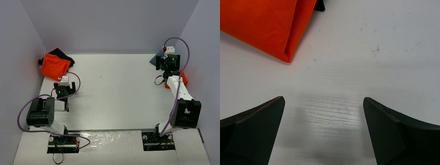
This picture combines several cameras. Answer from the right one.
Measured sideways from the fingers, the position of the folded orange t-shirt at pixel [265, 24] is 7.7 centimeters left.
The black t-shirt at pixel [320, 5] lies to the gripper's left.
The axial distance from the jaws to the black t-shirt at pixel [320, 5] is 17.1 centimeters.
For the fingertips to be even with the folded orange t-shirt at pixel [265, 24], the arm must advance 8.7 centimeters.
